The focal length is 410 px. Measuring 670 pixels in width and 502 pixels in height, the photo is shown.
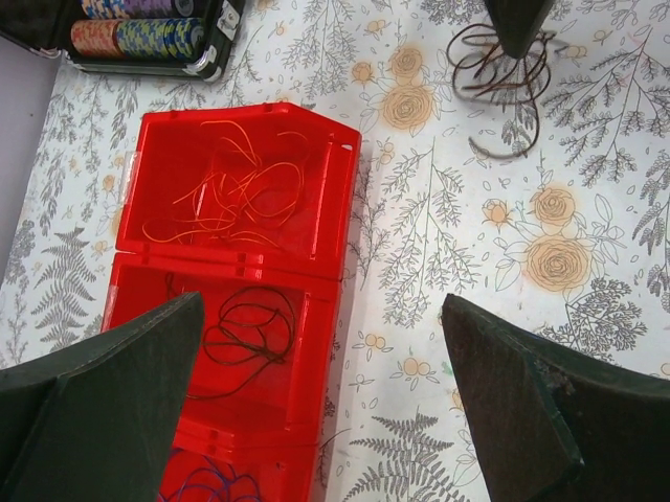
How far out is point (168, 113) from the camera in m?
0.336

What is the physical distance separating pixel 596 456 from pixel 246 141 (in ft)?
1.060

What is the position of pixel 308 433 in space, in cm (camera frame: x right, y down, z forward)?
(-1.3, 12.8, 29.4)

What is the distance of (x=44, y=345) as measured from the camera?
1.500ft

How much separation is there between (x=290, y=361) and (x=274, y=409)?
1.57 inches

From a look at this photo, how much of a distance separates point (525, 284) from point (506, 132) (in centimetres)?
11.8

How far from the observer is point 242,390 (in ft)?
1.162

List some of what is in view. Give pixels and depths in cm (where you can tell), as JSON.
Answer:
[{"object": "purple wire", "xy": [204, 486]}, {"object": "red tray", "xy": [338, 225], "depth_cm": 31.3}, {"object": "orange wire", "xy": [242, 186]}, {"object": "dark wire", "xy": [246, 334]}]

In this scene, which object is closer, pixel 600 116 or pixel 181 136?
pixel 600 116

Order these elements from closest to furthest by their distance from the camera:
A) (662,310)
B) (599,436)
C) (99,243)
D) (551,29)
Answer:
(599,436) → (662,310) → (551,29) → (99,243)

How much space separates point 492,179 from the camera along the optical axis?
1.023 feet

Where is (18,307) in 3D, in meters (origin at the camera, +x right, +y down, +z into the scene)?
(-0.367, 0.063, 0.483)

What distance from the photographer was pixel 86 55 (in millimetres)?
462

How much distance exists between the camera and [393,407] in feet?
1.023

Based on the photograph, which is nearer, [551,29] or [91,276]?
[551,29]

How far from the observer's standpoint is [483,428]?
0.112 m

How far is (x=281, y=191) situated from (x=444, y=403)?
222 millimetres

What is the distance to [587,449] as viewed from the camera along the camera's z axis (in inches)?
2.67
